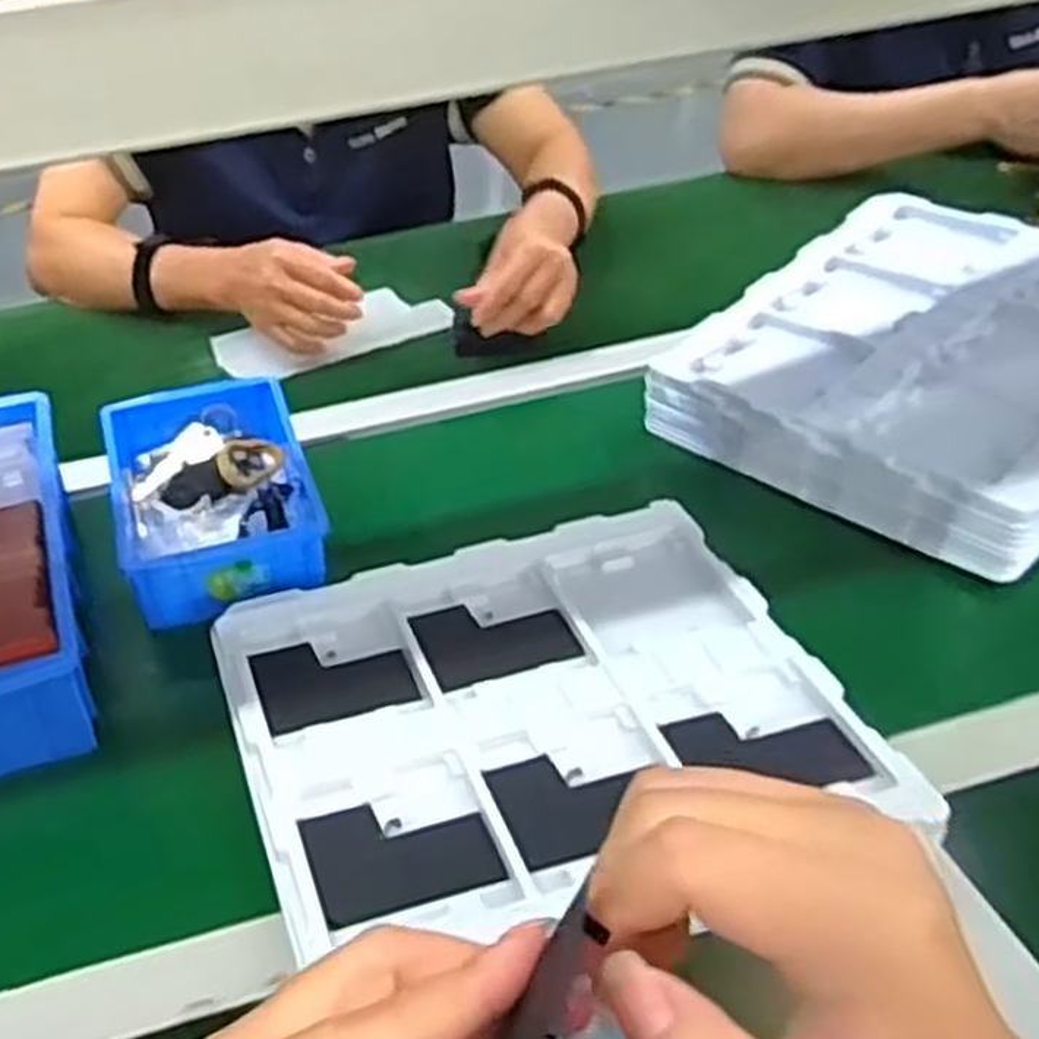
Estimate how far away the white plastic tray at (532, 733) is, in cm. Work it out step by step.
Edges: (289, 942), (941, 793)
Real span ≈ 37.9 cm
Span in the image = √((941 − 289)² + (942 − 793)²) = 669 px
Focal length ≈ 1070 px
Distance from the camera = focal length × real span ÷ span in the image = 1070 × 37.9 ÷ 669 = 60.6 cm
